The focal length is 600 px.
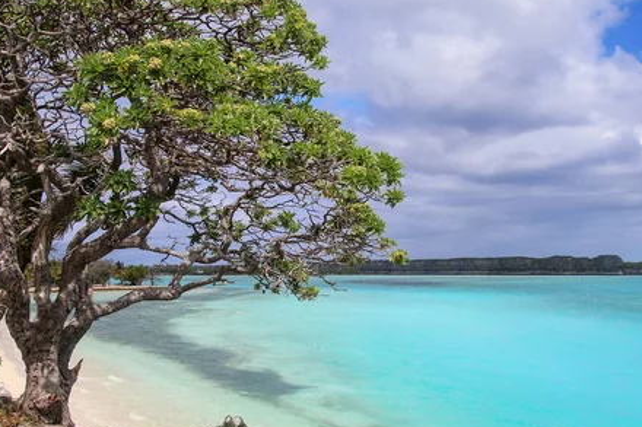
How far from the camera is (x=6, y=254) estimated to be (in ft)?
22.0

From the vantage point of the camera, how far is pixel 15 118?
717 cm

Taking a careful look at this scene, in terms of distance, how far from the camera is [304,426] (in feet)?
36.0

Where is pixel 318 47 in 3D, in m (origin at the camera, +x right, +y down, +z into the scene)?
(-0.02, -1.95, 7.07)

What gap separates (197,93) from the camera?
537cm

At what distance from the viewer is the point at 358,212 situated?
5.88 m

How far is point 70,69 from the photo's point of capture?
6595mm

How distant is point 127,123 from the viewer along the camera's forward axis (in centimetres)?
485

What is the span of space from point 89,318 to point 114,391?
6.41m

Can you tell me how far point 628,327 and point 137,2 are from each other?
102 ft

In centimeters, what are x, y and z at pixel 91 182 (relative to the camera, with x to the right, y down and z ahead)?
(-277, -37, 740)

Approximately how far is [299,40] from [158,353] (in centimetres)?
1435

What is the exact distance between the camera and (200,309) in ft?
123

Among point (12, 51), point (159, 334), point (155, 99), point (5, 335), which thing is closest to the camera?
point (155, 99)

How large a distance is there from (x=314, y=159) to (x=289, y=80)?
1.66 m

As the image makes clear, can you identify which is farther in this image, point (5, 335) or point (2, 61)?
point (5, 335)

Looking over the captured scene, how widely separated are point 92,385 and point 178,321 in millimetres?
16525

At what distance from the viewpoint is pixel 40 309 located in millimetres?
6757

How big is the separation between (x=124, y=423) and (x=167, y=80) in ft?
23.5

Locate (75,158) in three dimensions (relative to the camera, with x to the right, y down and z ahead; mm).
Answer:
(-2545, -574, 6353)

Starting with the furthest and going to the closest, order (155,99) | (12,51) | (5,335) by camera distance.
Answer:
(5,335) > (12,51) > (155,99)

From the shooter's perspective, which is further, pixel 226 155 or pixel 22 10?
pixel 22 10

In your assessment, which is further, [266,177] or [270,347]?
[270,347]
